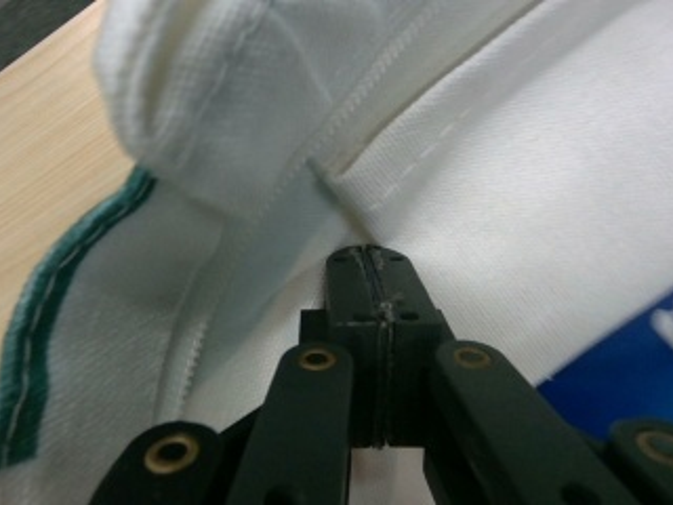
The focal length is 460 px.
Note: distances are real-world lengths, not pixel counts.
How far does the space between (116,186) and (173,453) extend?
0.603 ft

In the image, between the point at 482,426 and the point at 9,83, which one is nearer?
the point at 482,426

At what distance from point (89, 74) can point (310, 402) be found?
239mm

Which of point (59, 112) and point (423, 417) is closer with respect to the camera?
point (423, 417)

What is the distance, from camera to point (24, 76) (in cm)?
23.8

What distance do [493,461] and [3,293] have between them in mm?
229

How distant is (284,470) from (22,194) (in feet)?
0.753

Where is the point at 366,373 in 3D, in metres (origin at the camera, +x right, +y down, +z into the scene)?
(0.005, 0.021, 0.080)

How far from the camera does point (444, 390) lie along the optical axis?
0.067m

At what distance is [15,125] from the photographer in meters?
0.230

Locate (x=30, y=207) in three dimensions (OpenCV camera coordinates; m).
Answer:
(-0.148, -0.022, 0.215)

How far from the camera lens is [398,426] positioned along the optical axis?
8.0 centimetres

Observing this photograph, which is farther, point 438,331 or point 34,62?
point 34,62

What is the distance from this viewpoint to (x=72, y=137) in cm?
22.3

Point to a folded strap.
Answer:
[230,95]

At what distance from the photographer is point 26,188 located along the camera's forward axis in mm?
218

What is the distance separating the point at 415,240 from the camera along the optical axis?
0.133 metres

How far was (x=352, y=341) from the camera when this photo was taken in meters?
0.079
